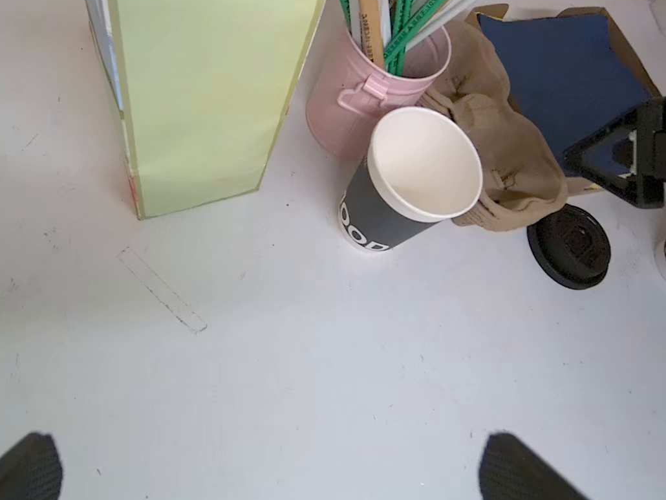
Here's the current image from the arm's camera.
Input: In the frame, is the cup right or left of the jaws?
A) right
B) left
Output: A) right
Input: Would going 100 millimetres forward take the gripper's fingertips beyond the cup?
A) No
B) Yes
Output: A) No
